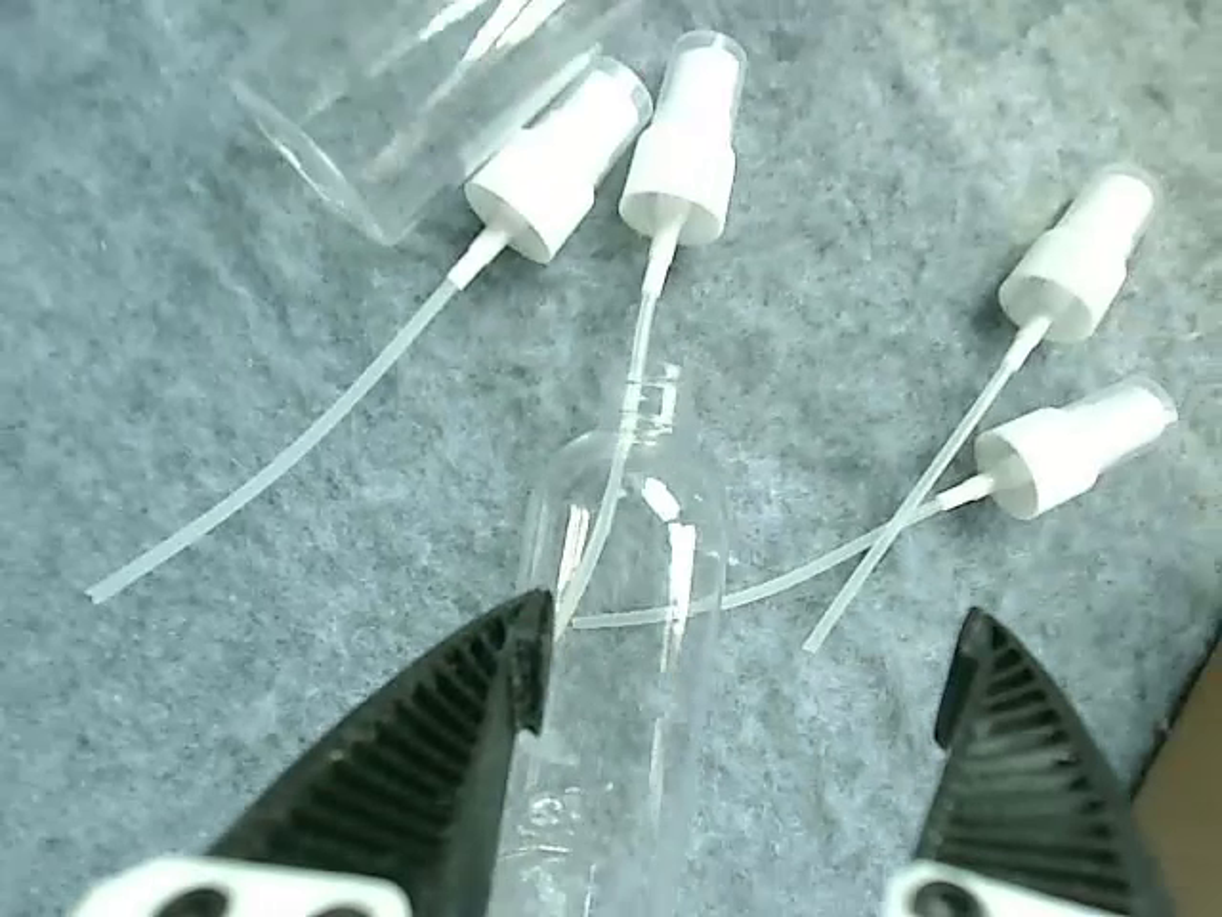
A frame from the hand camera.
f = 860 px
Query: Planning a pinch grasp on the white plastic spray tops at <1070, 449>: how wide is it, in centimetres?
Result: 1.9 centimetres
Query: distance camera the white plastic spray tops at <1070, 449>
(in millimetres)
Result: 197 millimetres
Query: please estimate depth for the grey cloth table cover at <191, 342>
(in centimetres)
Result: 18.0 centimetres
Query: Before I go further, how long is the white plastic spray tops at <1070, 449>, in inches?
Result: 1.9 inches
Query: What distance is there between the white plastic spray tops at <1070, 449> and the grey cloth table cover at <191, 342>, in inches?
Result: 7.6 inches
